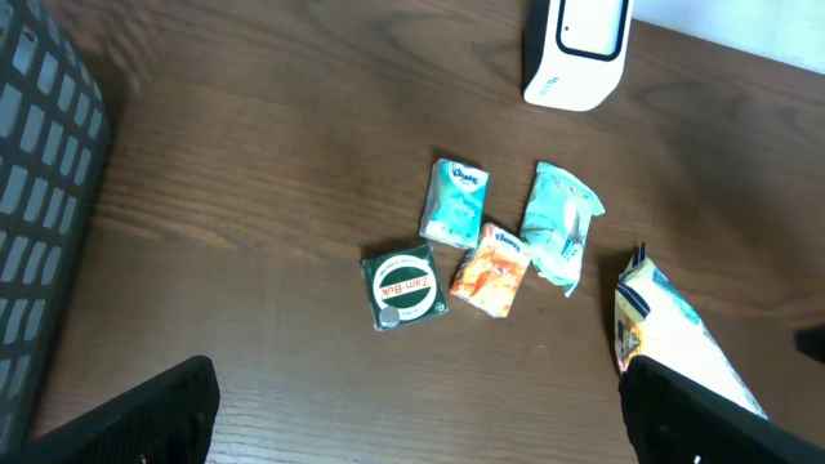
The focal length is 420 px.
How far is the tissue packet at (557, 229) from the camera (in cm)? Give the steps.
Physical span: about 6.0 cm
Opposite edges: (525, 217), (585, 240)
Span in the image = sqrt((585 - 525)^2 + (240 - 217)^2) = 64 px
Depth = focal length * physical span / span in the image = 420 * 6.0 / 64 = 39.4 cm
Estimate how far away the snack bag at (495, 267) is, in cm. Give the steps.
Physical span: about 7.4 cm
Opposite edges: (476, 306), (512, 235)
Span in the image = sqrt((512 - 476)^2 + (306 - 235)^2) = 80 px
Depth = focal length * physical span / span in the image = 420 * 7.4 / 80 = 38.9 cm
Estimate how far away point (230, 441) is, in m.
0.333
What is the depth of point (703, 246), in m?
0.471
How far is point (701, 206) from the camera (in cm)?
48.1
